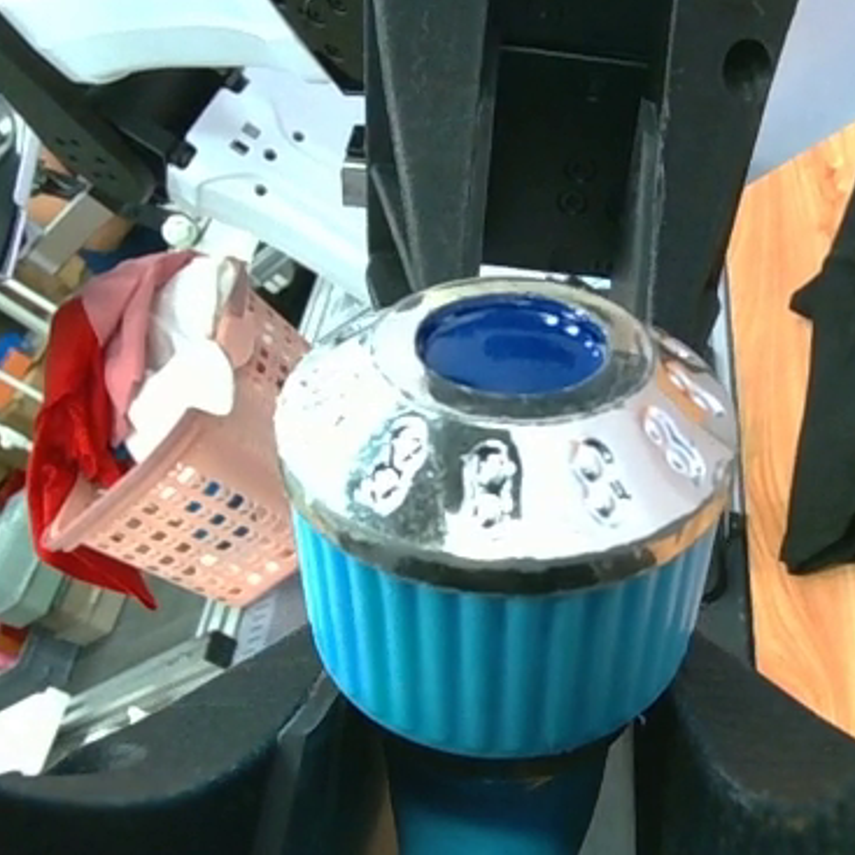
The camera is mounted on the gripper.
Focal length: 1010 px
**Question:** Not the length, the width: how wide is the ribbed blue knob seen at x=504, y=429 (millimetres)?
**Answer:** around 36 millimetres

